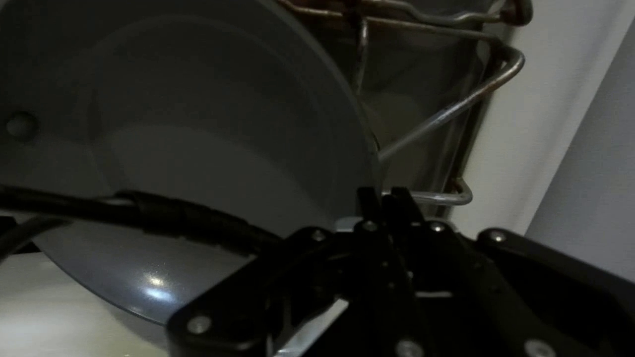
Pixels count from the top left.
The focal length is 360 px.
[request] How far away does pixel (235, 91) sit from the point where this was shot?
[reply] around 17.8 cm
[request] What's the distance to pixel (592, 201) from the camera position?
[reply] around 30.2 cm
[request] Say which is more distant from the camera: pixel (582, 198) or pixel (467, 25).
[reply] pixel (582, 198)
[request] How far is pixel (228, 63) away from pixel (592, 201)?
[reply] around 30.7 cm
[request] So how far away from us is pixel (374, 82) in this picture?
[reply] around 26.7 cm
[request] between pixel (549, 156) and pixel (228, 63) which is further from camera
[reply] pixel (549, 156)
